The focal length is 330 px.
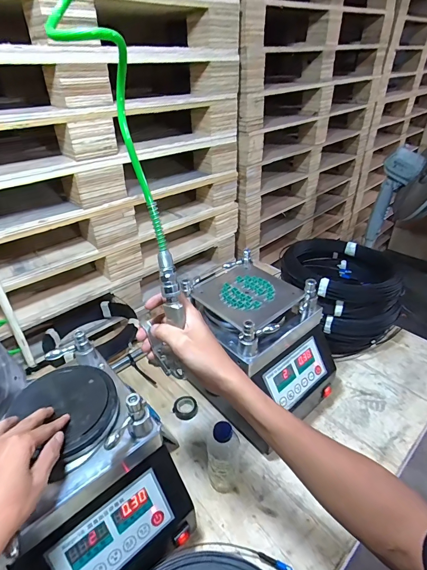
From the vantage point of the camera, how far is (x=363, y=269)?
0.981 m

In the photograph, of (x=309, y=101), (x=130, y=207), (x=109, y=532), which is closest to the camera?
(x=109, y=532)

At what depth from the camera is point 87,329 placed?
1044 mm

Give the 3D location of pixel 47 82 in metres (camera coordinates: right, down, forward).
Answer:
(-0.397, -0.485, 0.791)

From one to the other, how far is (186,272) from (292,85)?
90.3 cm

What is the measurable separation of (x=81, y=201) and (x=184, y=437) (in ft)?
2.115

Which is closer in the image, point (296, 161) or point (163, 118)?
point (163, 118)

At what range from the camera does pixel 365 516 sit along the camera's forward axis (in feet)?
1.122

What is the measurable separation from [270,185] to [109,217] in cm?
72.5

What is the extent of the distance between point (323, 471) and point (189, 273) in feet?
3.284

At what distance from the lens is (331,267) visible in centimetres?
104.5

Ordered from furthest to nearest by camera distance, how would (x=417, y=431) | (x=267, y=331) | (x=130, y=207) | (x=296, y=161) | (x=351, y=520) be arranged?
1. (x=296, y=161)
2. (x=130, y=207)
3. (x=417, y=431)
4. (x=267, y=331)
5. (x=351, y=520)

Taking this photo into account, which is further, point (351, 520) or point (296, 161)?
point (296, 161)

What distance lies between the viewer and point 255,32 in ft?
3.321

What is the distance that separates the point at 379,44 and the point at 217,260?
119.7 centimetres

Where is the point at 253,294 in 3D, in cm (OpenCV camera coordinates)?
(8.0, 2.0, 66.1)

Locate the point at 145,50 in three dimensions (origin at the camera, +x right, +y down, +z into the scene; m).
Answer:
(-0.178, -0.611, 0.860)

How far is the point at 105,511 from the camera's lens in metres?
0.441

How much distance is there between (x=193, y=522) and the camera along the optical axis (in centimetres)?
53.0

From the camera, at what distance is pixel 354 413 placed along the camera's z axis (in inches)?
29.27

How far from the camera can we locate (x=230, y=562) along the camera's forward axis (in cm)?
48.2

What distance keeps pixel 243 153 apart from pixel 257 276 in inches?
25.83

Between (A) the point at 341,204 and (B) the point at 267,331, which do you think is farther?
(A) the point at 341,204
